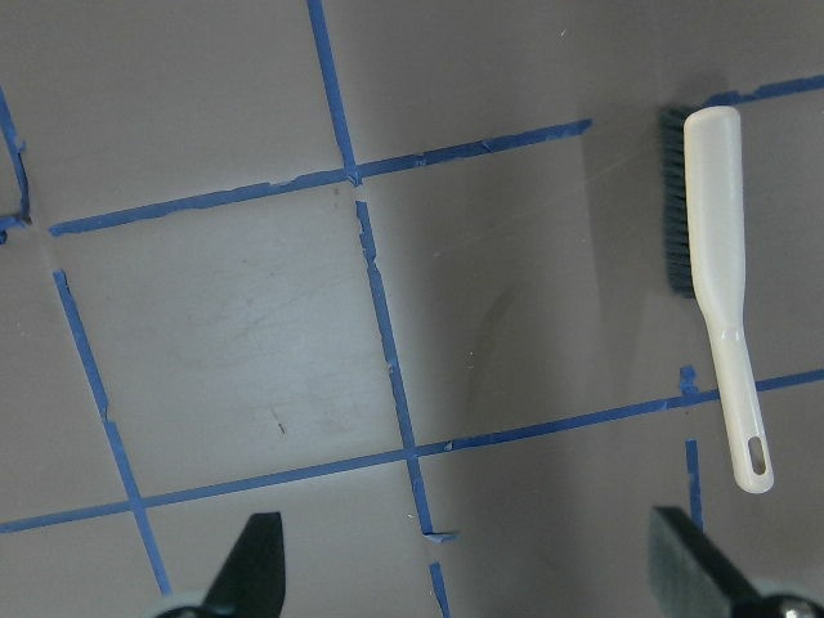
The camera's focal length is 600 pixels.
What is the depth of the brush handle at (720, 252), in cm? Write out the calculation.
Physical span ≈ 28.1 cm
Edges: (707, 109), (743, 488)
Span in the image = √((743 − 707)² + (488 − 109)²) = 381 px
Distance from the camera = focal length × physical span ÷ span in the image = 600 × 28.1 ÷ 381 = 44.3 cm
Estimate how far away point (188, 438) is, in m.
0.506
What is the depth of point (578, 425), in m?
0.514
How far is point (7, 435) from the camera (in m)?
0.500
